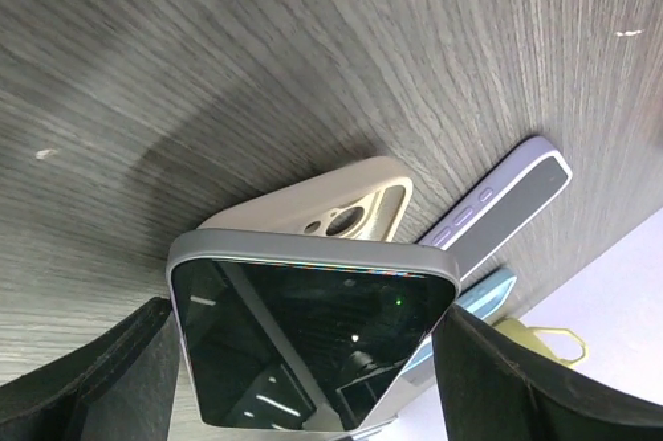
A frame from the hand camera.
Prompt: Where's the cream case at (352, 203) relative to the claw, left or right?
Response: Right.

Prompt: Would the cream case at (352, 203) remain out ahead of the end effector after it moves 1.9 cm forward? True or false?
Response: True.

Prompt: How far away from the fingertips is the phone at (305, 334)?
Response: About 0.4 in.

